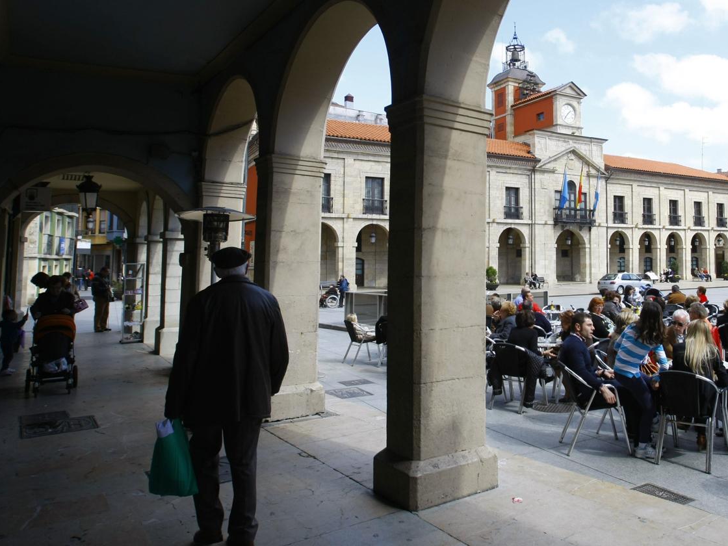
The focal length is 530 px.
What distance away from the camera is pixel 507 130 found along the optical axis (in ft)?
138

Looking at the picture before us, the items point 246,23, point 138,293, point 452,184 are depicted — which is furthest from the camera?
point 138,293

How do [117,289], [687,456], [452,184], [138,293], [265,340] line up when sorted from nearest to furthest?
1. [265,340]
2. [452,184]
3. [687,456]
4. [138,293]
5. [117,289]

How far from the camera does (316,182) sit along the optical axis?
570 centimetres

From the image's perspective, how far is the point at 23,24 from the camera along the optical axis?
5.90 m

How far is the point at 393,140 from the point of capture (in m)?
3.71

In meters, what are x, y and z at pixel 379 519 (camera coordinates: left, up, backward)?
(-0.10, -1.51, -3.26)

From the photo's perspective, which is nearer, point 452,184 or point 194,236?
point 452,184

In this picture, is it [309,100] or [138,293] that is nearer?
[309,100]

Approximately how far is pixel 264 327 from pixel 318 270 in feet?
9.09

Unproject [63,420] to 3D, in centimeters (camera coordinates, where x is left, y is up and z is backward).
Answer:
(322, -158, -566)

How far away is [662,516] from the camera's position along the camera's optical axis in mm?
3324

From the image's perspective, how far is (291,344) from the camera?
5575 mm

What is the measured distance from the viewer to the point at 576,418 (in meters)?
6.13

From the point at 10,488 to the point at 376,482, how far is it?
264 centimetres

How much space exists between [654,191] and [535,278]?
13825 millimetres

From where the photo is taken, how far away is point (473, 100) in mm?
3705

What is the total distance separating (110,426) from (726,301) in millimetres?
7928

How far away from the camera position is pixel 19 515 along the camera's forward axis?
3.37m

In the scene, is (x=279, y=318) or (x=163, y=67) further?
(x=163, y=67)

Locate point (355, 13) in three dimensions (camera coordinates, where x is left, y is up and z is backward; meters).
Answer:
(0.08, 2.31, -4.77)

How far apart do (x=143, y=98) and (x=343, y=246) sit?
73.8 feet

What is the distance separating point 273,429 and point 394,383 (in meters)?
2.09
